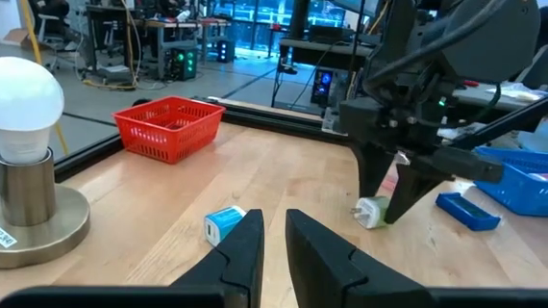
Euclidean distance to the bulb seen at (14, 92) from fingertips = 8.0 inches
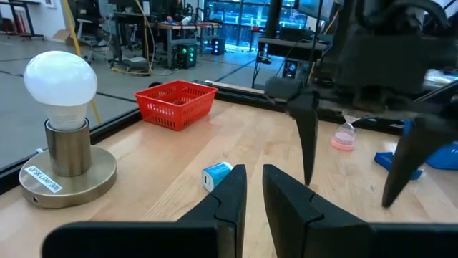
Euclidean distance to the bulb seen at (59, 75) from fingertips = 8.0 inches
